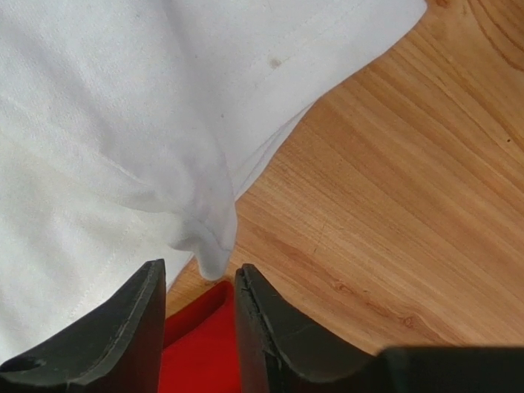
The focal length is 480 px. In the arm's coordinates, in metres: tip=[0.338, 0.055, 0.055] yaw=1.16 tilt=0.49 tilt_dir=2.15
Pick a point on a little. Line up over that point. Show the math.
Little: at (207, 266)
Spot straight below the gripper: (177, 230)
Error right in the picture ≈ 0.012 m
Error up in the picture ≈ -0.018 m
Picture right, in the arm's axes = (cos(yaw), sin(yaw)) = (cos(1.16), sin(1.16)) = (0.399, 0.917)
Picture up, in the arm's axes = (-sin(yaw), cos(yaw)) = (-0.917, 0.399)
Move = error right · picture right + error up · picture up = 0.012 · (0.399, 0.917) + (-0.018) · (-0.917, 0.399) = (0.021, 0.004) m
Target = tip + move = (0.338, 0.055) + (0.021, 0.004) = (0.359, 0.059) m
Length of the move = √(0.021² + 0.004²) = 0.021 m
Lined up already (within 0.02 m)? 0.021 ≥ 0.02, so no
